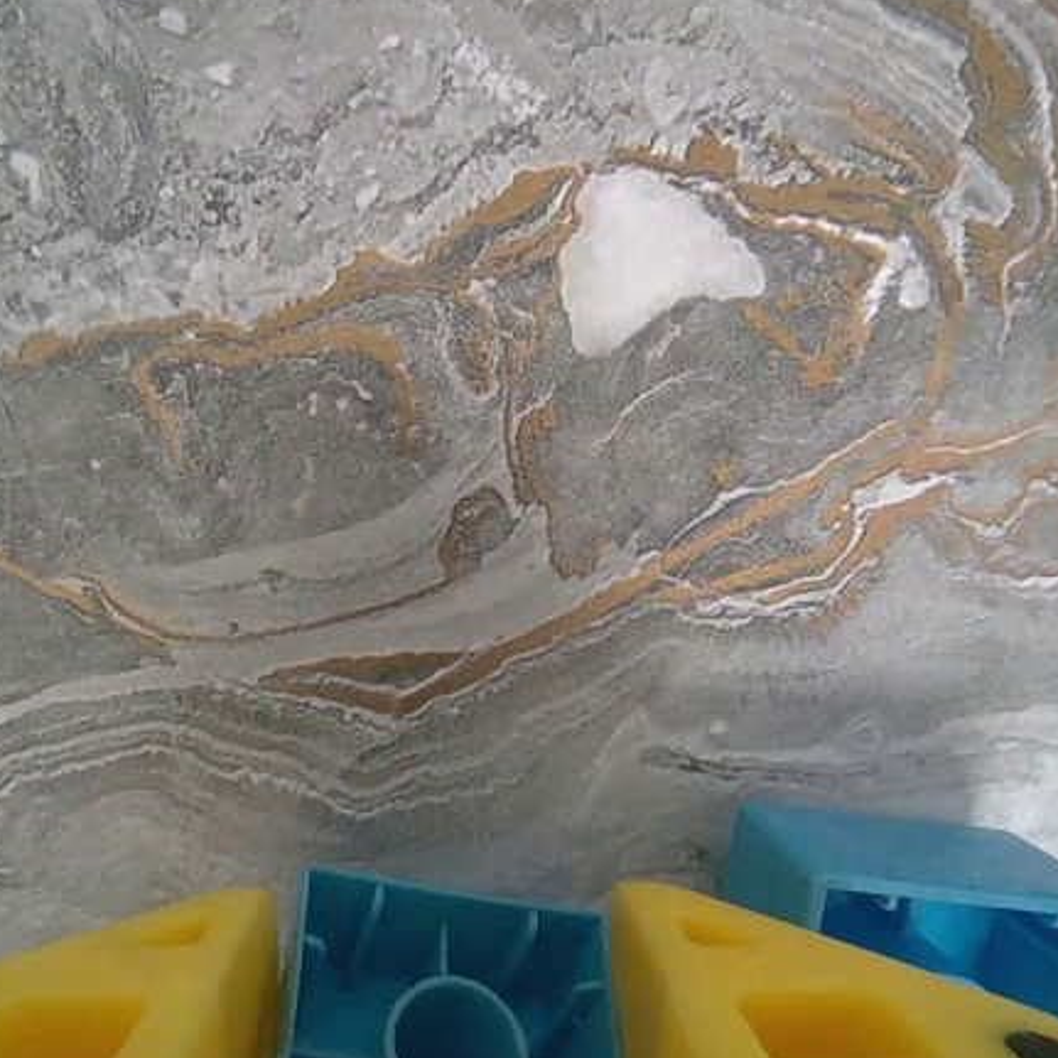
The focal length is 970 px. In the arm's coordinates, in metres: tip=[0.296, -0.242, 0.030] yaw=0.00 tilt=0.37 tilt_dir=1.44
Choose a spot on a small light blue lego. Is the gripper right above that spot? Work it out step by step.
Small light blue lego: pixel (445, 1019)
Going straight down, the gripper lands at: (440, 940)
Gap right in the picture ≈ 0.000 m
Gap up in the picture ≈ -0.001 m
Picture right, in the arm's axes = (cos(yaw), sin(yaw)) = (cos(0.00), sin(0.00)) = (1.000, 0.000)
Picture up, in the arm's axes = (-sin(yaw), cos(yaw)) = (0.000, 1.000)
Move = gap right * picture right + gap up * picture up = 0.000 * (1.000, 0.000) + (-0.001) * (0.000, 1.000) = (0.000, -0.001) m
Goal = tip + move = (0.296, -0.242) + (0.000, -0.001) = (0.296, -0.243) m
Distance to move = sqrt(0.000^2 + (-0.001)^2) = 0.001 m
Lined up (within 0.02 m)? 0.001 < 0.02, so yes
